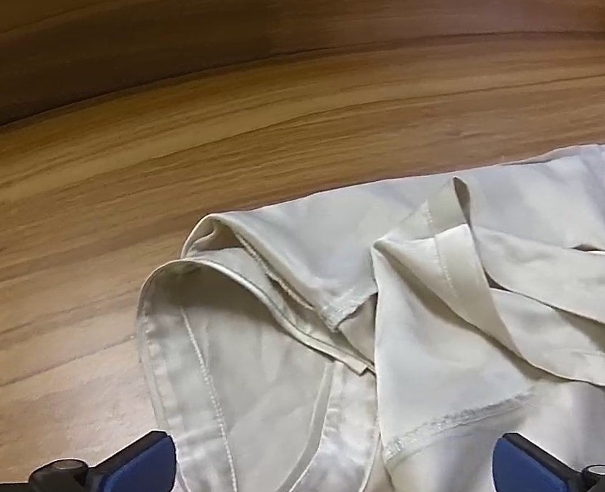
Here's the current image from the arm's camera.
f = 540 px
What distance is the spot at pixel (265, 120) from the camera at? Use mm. 413 millimeters.
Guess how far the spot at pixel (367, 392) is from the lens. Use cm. 25.5 centimeters.
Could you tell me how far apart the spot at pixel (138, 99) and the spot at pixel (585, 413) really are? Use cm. 39.7 centimeters.
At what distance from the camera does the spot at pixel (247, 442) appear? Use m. 0.239 meters.
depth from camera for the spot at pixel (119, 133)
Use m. 0.401 meters.
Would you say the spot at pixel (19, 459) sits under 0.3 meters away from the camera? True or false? True.
